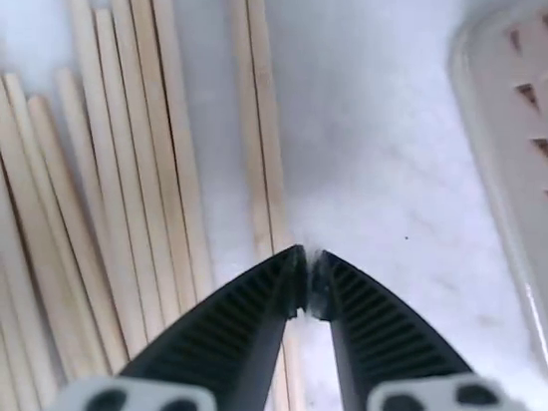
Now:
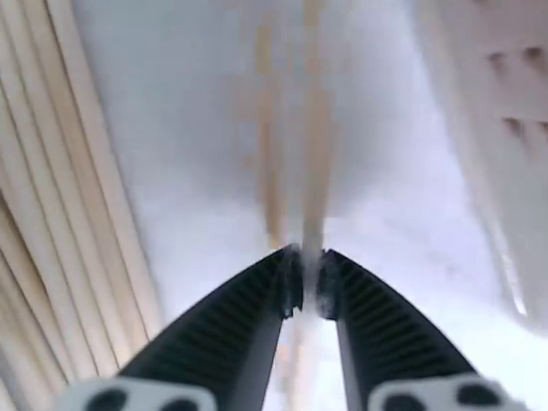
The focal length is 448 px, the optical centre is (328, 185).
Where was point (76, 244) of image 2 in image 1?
[157, 280]
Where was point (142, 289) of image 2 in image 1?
hidden
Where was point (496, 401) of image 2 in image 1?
on the gripper
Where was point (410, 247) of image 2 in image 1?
[455, 304]
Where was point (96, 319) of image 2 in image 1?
hidden
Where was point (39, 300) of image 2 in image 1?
[111, 332]
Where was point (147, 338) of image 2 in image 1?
hidden
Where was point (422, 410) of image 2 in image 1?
on the gripper
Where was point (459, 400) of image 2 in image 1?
on the gripper
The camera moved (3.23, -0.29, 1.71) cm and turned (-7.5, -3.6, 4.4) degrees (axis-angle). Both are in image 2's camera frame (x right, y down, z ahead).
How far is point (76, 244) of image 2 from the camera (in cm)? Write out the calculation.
Same point in image 1: (157, 280)
Lens distortion: small
With the camera's turn undone = (157, 280) rotated by (7.5, 3.6, -4.4) degrees = (197, 230)
Parallax in x = 197 − 76 = 121 px
Pixels from centre = 197 − 328 = -131 px
Depth = (focal length × move right − pixels from centre × move ahead) ÷ parallax = (448 × 3.23 − (-131) × 1.71) ÷ 121 = (1447.04 − (-224.01)) ÷ 121 = 1671.05 ÷ 121 = 13.8 cm
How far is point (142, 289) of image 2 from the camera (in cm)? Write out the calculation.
Same point in image 1: hidden, so can't triangulate
Depth ≈ 14.4 cm
